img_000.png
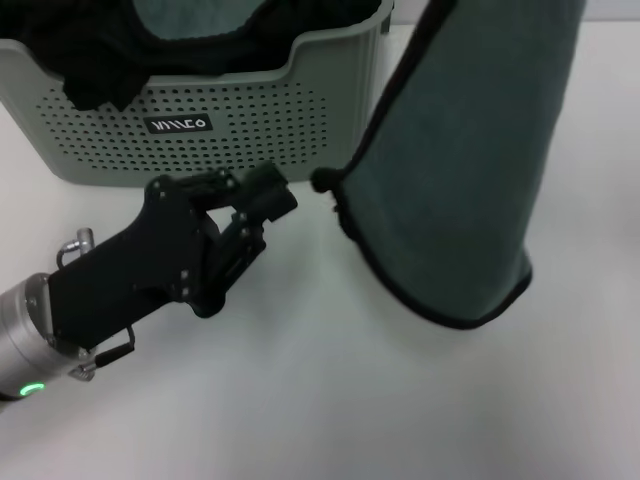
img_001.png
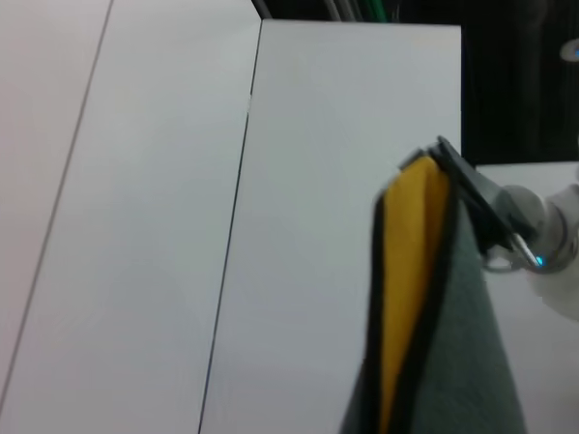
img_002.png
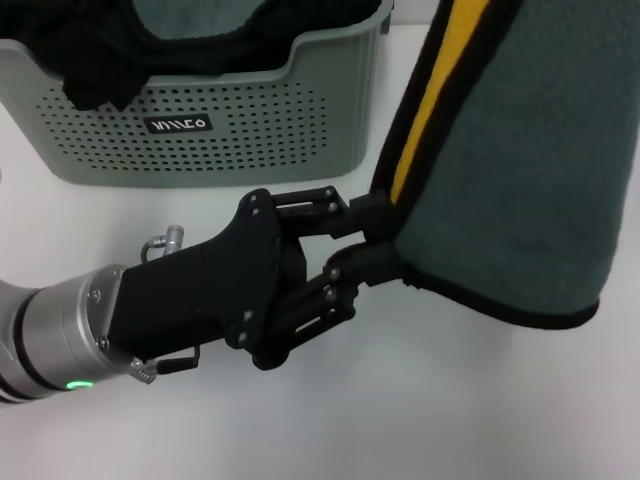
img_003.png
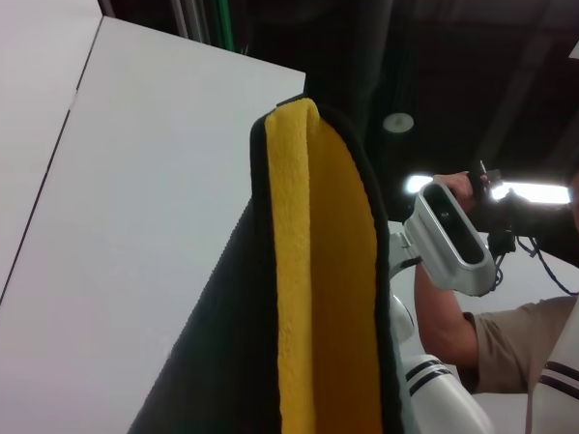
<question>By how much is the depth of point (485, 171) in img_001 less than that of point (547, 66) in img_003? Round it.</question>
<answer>1.7 m.</answer>
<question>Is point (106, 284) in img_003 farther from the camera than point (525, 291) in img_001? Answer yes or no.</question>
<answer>No.</answer>
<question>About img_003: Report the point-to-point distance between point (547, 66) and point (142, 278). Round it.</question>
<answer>Approximately 3.1 m.</answer>
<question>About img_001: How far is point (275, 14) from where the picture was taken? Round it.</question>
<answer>Approximately 3.1 m.</answer>
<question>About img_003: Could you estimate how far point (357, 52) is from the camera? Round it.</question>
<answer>Approximately 3.1 m.</answer>
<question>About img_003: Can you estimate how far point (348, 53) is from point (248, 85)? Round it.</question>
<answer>Approximately 2.3 m.</answer>
